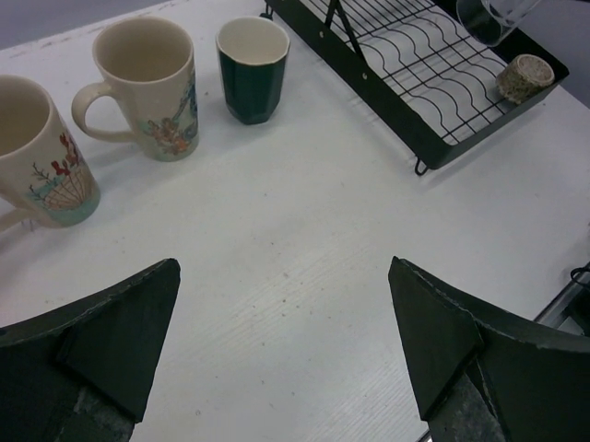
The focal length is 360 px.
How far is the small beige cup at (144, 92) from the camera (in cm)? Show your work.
Real size ≈ 13.3 cm
Opposite edges: (128, 141), (170, 21)
Apparent size = √((170 - 128)² + (141 - 21)²) = 127 px
Depth = focal length · real size / apparent size = 360 · 13.3 / 127 = 37.7 cm
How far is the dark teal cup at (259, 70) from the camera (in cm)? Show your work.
Real size ≈ 7.2 cm
Opposite edges: (221, 70), (284, 70)
Apparent size = 284 - 221 = 63 px
Depth = focal length · real size / apparent size = 360 · 7.2 / 63 = 41.1 cm
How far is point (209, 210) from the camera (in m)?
0.427
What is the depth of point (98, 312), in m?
0.090
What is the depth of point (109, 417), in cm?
9.5
